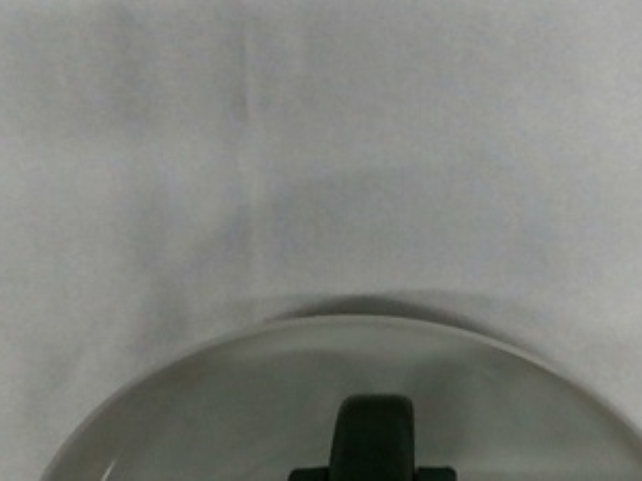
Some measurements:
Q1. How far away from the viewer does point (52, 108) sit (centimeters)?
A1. Depth: 20.9 centimeters.

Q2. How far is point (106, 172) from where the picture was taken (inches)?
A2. It's 8.3 inches away.

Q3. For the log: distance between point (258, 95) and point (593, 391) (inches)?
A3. Estimated: 4.3 inches.

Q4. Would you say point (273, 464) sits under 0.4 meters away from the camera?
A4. Yes.

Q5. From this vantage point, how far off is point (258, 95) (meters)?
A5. 0.199 meters from the camera.

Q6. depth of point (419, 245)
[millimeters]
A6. Approximately 203 millimeters.

